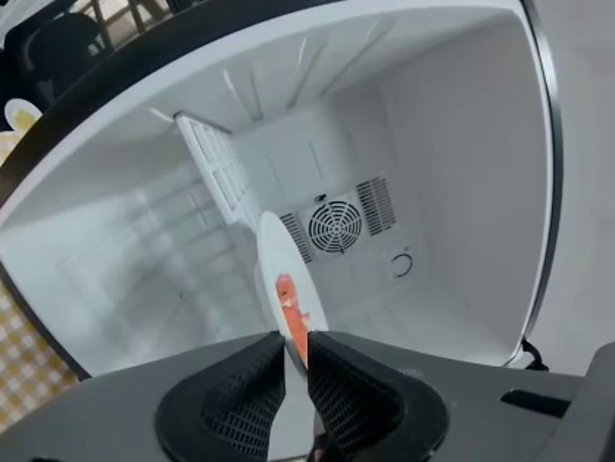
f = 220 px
I'm wondering whether the round fan vent is less wide than 100 mm. Answer: yes
